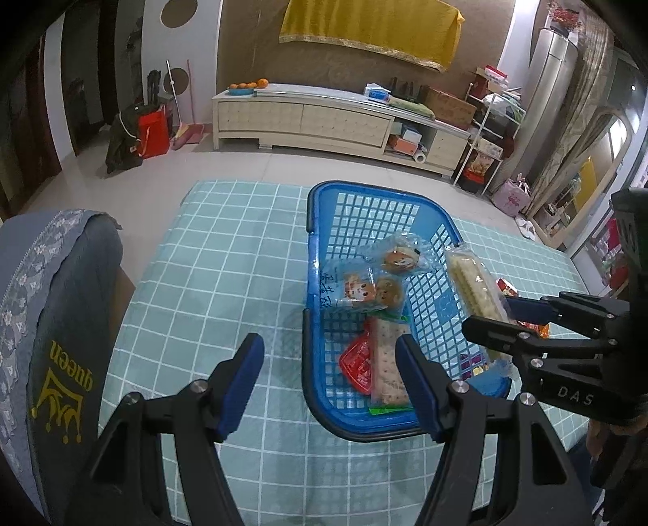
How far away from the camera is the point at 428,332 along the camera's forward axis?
0.932 ft

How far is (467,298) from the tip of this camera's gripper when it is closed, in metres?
0.094

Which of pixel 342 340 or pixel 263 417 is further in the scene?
pixel 342 340

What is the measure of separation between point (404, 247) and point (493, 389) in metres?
0.166

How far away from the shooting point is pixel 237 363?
3.38 inches

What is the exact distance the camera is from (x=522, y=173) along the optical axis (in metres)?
1.408

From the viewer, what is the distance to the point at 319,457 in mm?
203

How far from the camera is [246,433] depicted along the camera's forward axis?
205 millimetres

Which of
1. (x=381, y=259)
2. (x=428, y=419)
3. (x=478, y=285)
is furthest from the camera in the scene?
(x=381, y=259)

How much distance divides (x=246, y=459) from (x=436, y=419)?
22.1 cm

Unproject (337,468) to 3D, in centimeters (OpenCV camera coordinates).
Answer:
(1.0, 20.1, 19.7)

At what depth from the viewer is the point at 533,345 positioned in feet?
0.291

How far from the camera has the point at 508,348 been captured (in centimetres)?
10.6

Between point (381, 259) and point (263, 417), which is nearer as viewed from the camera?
point (263, 417)

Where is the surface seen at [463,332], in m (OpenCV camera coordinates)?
(0.087, 0.039, 0.139)

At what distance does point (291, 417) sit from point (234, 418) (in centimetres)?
18.5

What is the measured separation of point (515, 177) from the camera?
1.431 m

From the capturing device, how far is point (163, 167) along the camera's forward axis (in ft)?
3.964

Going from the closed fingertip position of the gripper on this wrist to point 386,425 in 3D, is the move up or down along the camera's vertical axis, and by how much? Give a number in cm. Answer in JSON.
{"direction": "down", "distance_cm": 5.7}

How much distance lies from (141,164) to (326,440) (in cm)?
184.0

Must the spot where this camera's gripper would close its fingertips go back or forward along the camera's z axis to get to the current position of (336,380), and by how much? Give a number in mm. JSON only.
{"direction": "forward", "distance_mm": 130}

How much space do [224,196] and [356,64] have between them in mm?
1553

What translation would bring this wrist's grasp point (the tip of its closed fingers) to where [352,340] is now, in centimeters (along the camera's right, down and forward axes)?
(3.0, 4.9, 16.4)

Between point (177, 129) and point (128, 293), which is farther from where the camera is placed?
point (177, 129)

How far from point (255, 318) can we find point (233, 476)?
190mm

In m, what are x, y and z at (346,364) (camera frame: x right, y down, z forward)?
(0.020, 0.101, 0.261)

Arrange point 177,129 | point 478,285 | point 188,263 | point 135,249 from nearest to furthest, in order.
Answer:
point 478,285 → point 188,263 → point 135,249 → point 177,129
